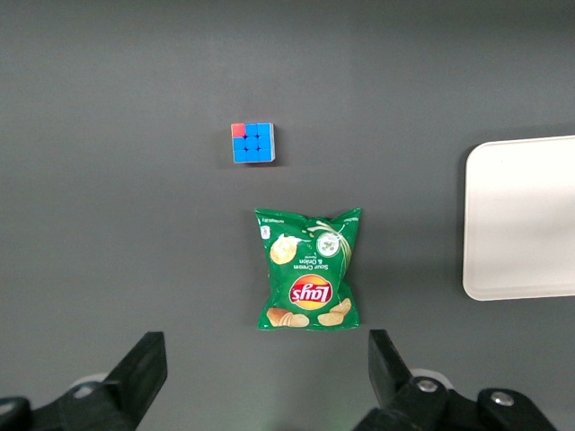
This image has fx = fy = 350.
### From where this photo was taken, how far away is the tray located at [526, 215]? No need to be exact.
I'd say 0.55 m.

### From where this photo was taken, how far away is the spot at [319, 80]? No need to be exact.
I'd say 0.52 m.

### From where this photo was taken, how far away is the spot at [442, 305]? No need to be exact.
I'd say 0.59 m.

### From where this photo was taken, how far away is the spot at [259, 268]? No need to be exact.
I'd say 0.59 m.

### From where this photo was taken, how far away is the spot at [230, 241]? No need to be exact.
I'd say 0.58 m.

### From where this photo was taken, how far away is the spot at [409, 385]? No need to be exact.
I'd say 0.10 m.

